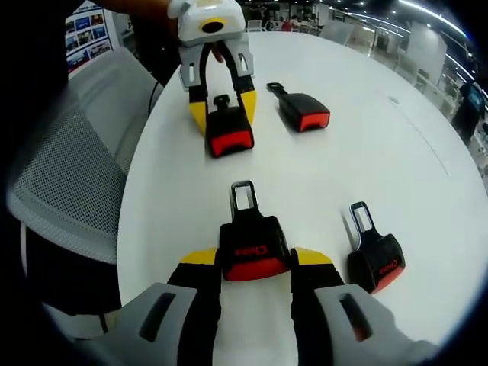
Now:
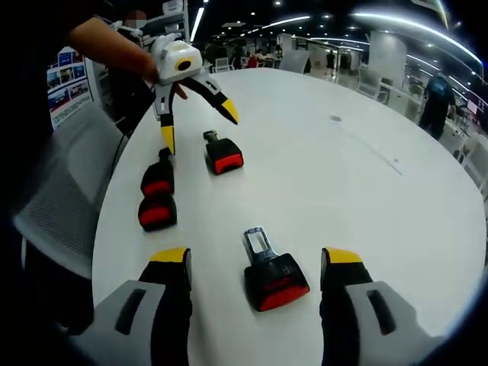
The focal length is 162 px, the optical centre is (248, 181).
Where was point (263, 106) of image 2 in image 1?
[322, 70]
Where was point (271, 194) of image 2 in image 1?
[359, 165]
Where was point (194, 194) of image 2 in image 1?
[275, 152]
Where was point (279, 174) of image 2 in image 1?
[362, 145]
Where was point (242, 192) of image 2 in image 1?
[333, 158]
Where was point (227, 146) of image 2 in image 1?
[312, 103]
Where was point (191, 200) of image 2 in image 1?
[274, 159]
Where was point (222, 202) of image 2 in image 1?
[313, 166]
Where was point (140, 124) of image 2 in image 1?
[177, 74]
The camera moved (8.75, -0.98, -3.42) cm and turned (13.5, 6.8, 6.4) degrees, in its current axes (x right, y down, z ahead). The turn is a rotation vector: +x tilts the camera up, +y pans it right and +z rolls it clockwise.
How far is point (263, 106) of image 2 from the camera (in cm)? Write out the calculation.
Match in image 1: (322, 70)
Lens distortion: too large to triangulate
Depth ~ 47.7 cm
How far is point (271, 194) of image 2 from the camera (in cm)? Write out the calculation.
Match in image 1: (359, 165)
Lens distortion: too large to triangulate
Depth ~ 21.9 cm
